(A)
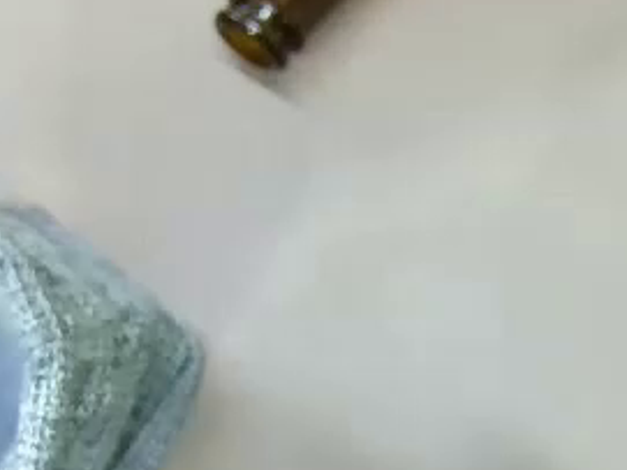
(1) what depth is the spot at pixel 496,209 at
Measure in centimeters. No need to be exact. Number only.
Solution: 26
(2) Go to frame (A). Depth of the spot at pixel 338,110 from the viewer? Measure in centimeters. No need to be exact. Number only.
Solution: 27
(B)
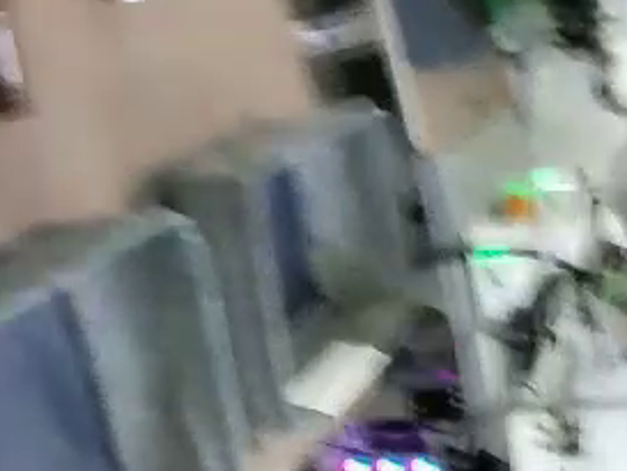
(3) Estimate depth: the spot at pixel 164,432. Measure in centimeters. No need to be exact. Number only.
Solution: 57
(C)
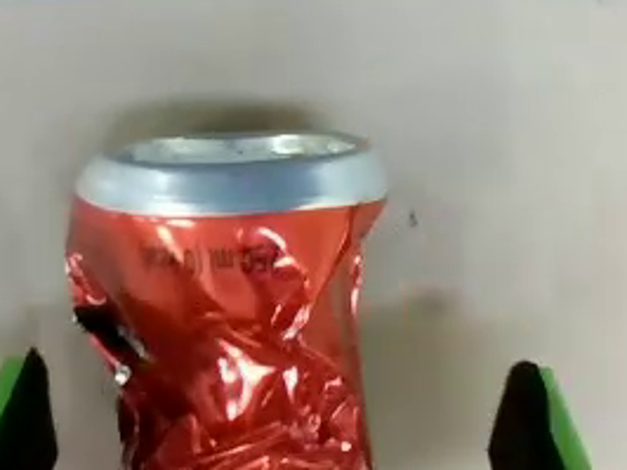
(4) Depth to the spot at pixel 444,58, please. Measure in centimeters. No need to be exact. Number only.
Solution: 16
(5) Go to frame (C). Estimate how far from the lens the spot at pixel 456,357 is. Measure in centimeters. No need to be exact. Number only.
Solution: 17
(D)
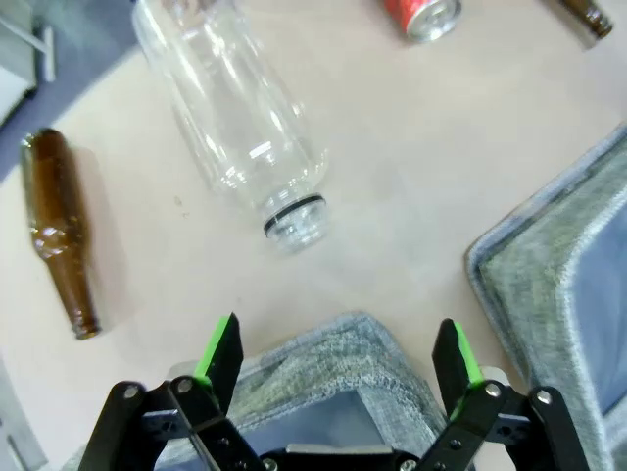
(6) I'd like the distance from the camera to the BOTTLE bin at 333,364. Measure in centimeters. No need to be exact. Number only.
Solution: 16
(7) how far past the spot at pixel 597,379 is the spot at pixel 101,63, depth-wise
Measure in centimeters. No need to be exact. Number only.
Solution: 94
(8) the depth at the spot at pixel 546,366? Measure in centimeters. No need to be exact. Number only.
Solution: 15
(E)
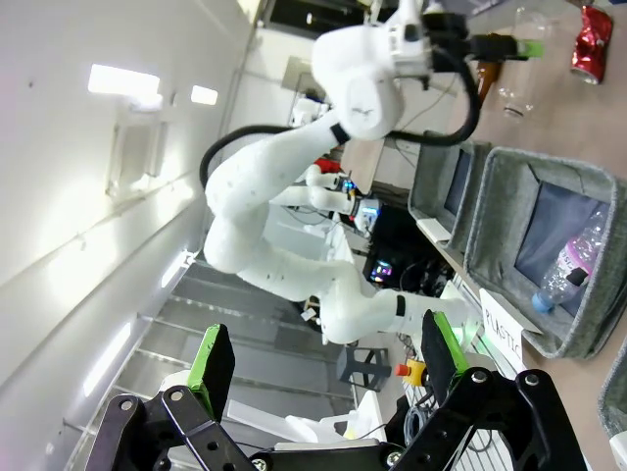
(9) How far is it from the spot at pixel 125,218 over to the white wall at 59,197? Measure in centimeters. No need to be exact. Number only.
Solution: 104
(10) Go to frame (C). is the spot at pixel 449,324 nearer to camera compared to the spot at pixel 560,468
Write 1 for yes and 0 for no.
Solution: 0
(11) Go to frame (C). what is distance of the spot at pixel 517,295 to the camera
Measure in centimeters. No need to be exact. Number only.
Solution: 17
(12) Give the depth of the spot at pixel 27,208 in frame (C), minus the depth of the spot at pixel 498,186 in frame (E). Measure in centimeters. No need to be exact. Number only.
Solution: -39
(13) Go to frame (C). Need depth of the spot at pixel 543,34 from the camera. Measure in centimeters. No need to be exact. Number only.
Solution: 16
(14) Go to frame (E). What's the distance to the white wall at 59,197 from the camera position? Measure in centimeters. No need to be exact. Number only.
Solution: 190
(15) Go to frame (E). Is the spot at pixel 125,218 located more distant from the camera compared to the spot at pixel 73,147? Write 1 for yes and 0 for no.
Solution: 1
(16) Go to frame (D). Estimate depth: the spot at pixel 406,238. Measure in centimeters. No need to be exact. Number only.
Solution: 24
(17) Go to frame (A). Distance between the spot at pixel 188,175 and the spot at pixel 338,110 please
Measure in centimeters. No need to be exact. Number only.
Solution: 5
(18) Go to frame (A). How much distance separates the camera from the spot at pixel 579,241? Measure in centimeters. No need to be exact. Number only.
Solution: 26
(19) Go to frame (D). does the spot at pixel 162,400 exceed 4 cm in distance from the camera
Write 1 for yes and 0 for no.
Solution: 1
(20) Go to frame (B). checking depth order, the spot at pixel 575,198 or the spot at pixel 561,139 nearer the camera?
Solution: spot at pixel 575,198
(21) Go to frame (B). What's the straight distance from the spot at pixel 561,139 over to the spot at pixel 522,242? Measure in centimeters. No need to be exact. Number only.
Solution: 120
